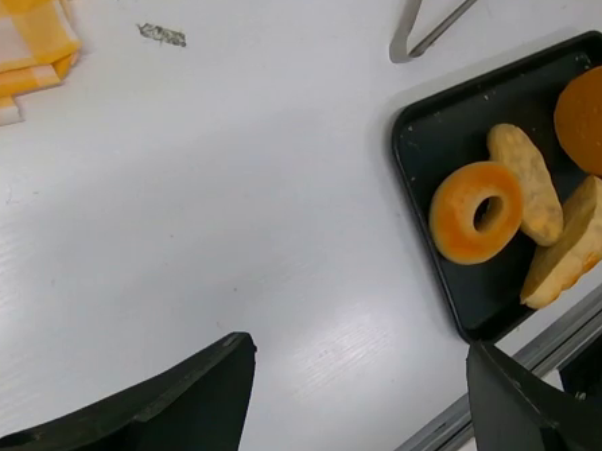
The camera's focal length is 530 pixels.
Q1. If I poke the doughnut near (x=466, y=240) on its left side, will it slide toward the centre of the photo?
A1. no

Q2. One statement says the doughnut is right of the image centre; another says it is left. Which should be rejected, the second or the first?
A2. the second

